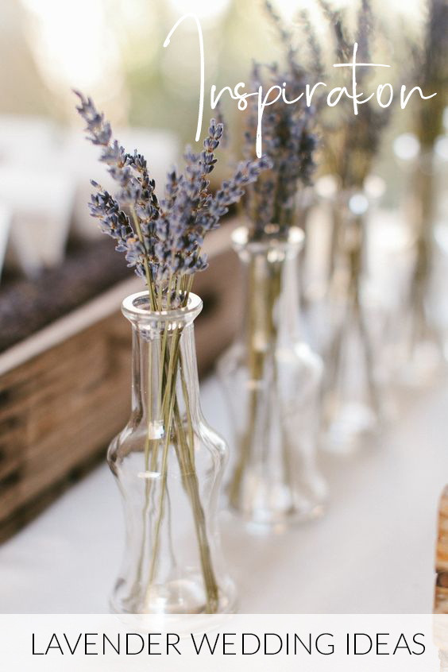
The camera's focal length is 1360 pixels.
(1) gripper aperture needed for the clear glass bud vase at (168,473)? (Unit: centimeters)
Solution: around 4.5 centimeters
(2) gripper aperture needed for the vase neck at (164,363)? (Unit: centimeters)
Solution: around 2.6 centimeters
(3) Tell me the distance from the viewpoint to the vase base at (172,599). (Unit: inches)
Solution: around 23.0 inches
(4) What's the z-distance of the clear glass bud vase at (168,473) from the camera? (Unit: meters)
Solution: around 0.567 meters
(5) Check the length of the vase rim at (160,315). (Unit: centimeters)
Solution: around 3.2 centimeters
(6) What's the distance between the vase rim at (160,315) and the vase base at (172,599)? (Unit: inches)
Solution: around 5.1 inches
